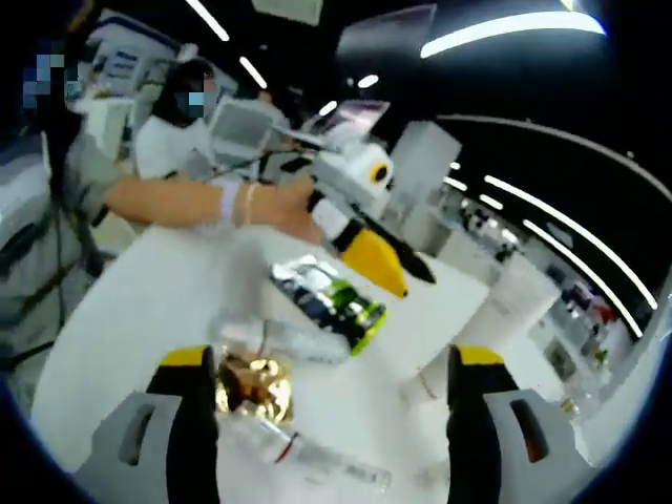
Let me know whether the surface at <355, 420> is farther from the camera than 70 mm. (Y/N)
Y
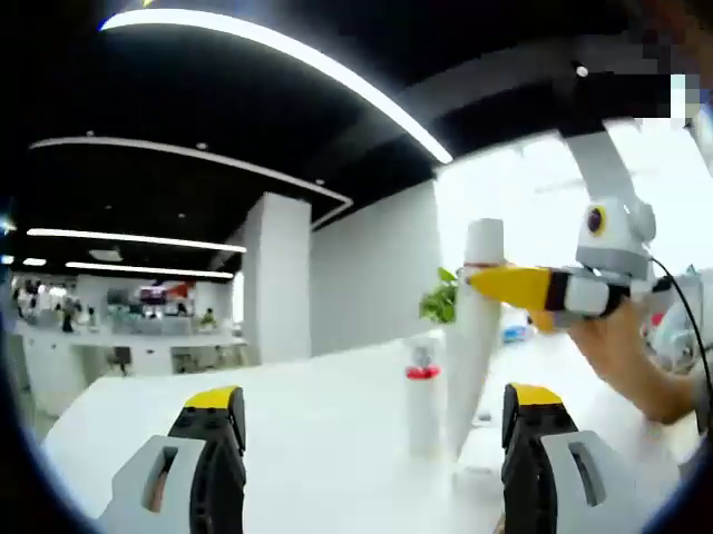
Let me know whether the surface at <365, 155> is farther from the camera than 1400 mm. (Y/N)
Y
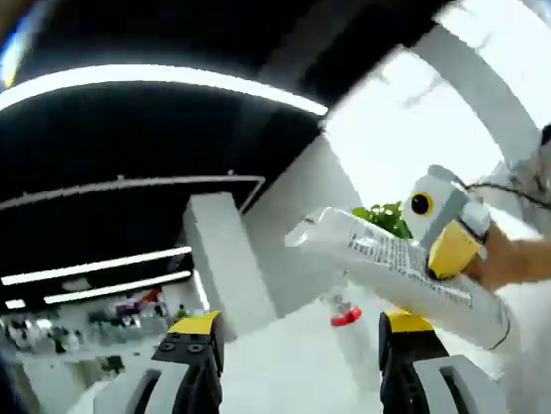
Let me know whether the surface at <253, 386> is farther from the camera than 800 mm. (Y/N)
N
